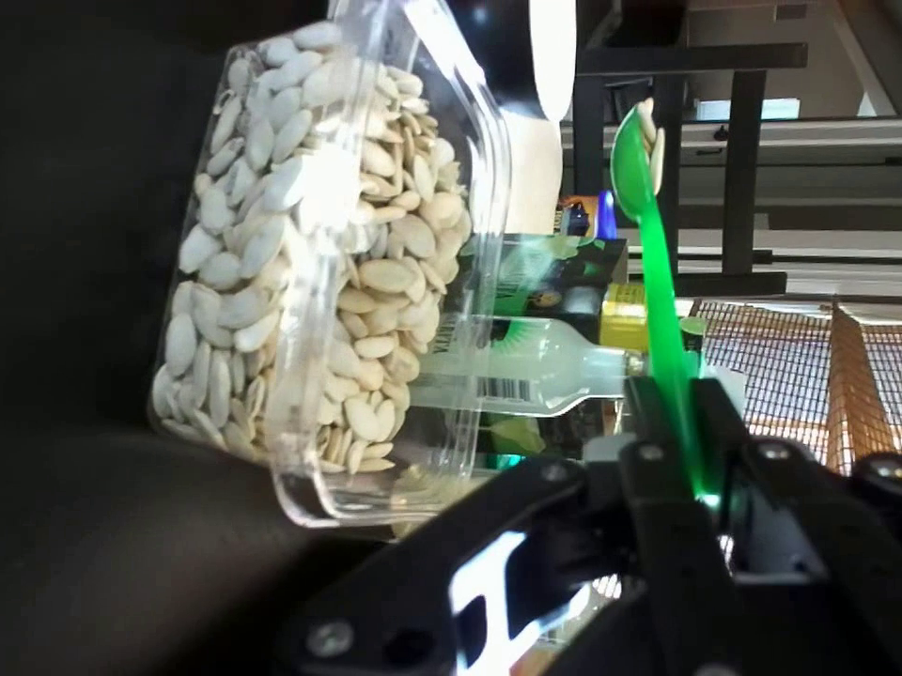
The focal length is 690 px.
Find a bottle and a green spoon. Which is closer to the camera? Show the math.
Bottle: pixel (549, 369), depth ≈ 32.3 cm
Green spoon: pixel (678, 402), depth ≈ 15.4 cm
Depths: 15.4 < 32.3
Answer: green spoon
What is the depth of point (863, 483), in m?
0.118
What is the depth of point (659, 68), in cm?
106.7
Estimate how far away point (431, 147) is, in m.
0.281
